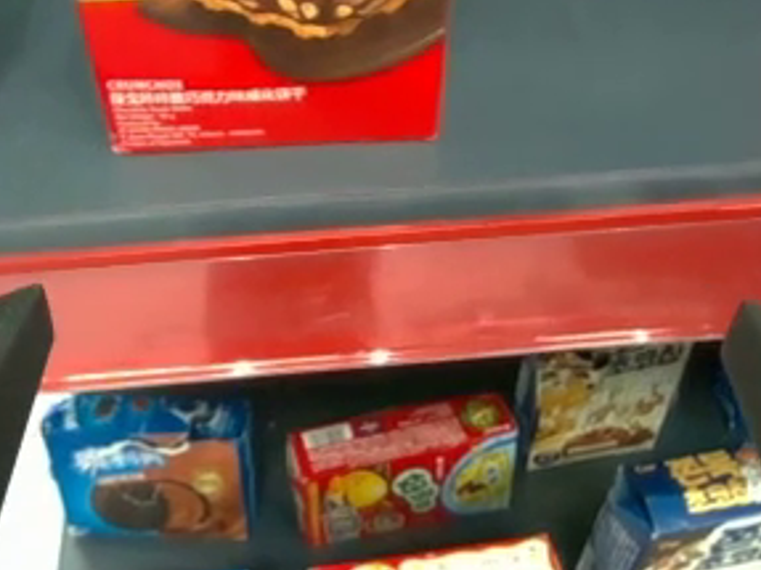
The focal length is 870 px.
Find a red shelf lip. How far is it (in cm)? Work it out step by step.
Pixel: (338, 298)
Edges: (383, 226), (394, 361)
Span in the image = √((394 - 383)² + (361 - 226)²) = 135 px
True span ≈ 3.9 cm
Distance = focal length × true span / span in the image = 870 × 3.9 / 135 = 25.1 cm
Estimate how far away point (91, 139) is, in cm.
25.9
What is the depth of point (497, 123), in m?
0.26
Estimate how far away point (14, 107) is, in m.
0.27
